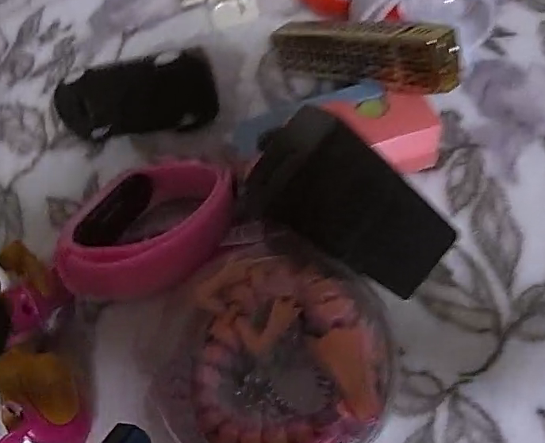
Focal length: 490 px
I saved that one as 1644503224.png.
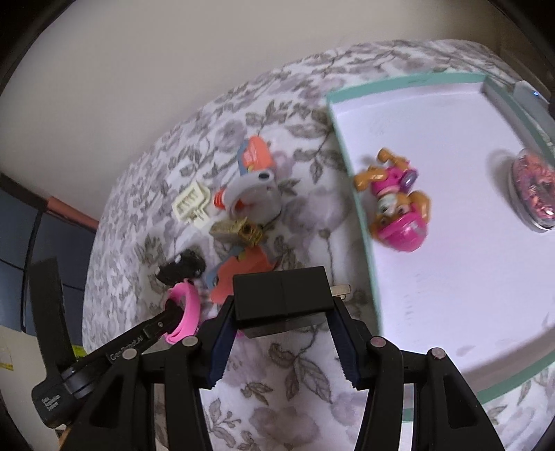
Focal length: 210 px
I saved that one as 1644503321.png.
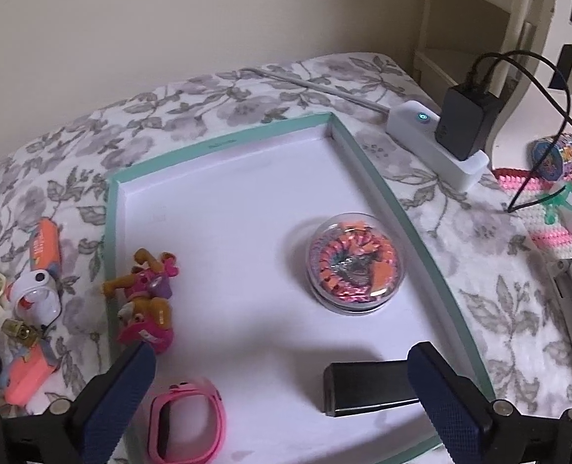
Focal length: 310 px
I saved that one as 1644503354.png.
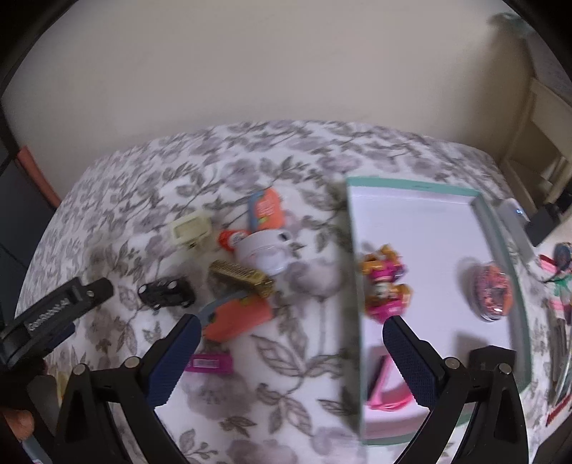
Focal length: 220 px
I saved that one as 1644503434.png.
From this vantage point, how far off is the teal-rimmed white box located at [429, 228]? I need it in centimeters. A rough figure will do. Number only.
24
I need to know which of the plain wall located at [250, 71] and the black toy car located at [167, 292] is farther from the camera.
plain wall
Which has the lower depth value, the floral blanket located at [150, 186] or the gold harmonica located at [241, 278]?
gold harmonica
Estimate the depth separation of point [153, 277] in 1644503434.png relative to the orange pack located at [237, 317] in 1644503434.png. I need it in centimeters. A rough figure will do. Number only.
5
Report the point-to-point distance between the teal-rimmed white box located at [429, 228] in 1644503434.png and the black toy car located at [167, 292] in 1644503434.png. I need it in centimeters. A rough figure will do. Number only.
32
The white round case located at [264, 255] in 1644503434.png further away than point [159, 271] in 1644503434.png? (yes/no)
No
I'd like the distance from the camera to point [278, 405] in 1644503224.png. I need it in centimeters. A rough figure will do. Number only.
12
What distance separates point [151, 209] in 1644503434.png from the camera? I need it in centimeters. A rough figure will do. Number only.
31
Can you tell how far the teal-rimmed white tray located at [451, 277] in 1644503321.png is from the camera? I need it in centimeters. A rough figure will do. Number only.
11
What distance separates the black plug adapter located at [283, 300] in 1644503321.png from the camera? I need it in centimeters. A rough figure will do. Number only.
10
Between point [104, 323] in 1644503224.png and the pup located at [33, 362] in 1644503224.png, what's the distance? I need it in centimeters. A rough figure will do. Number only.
4
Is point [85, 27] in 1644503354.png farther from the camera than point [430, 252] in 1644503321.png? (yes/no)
Yes
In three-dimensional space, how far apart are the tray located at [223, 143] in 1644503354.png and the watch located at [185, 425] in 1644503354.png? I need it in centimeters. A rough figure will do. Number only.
24
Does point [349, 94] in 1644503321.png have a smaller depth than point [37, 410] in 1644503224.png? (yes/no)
No
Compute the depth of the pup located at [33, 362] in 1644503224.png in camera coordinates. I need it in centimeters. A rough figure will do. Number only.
14
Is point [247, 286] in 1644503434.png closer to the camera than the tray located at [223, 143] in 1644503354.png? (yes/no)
Yes
